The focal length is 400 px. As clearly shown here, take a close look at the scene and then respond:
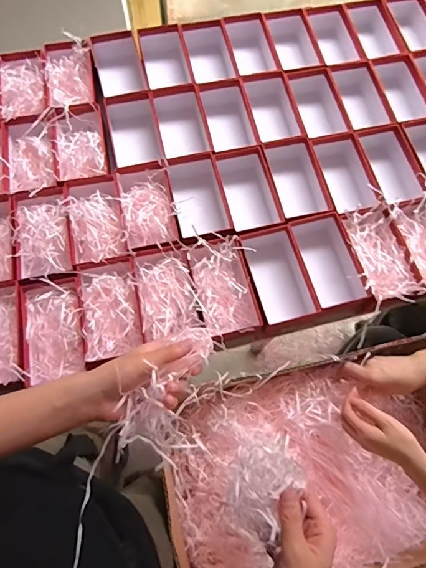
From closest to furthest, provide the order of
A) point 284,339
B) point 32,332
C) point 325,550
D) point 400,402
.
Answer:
1. point 325,550
2. point 32,332
3. point 400,402
4. point 284,339

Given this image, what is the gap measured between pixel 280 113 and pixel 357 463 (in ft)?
2.224

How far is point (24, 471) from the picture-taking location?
39.1cm

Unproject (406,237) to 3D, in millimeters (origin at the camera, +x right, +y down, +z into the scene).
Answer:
(333, -80, 691)

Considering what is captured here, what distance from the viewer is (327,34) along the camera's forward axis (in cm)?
87.8

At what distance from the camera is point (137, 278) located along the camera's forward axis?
2.096ft

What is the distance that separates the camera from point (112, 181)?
2.308 feet

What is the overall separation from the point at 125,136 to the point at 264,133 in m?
0.278

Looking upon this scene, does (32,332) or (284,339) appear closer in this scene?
(32,332)

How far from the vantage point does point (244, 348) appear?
137.6 centimetres

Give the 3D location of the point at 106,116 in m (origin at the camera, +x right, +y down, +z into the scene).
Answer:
(-0.195, -0.308, 0.735)

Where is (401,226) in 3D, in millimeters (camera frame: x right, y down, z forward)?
(326, -100, 693)

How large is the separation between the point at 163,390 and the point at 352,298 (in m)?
0.374

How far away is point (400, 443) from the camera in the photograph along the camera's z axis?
0.559m

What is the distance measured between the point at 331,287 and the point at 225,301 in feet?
0.598

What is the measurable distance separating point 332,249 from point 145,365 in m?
0.438

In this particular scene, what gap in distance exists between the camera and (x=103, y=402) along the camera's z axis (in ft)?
1.256

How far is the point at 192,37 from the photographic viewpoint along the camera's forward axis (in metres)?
0.822

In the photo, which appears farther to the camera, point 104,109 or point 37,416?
point 104,109

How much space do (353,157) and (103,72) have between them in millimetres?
538

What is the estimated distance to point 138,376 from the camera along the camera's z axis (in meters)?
0.388

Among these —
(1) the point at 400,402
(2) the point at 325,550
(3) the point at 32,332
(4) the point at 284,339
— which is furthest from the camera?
(4) the point at 284,339

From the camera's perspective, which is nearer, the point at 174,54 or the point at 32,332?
the point at 32,332
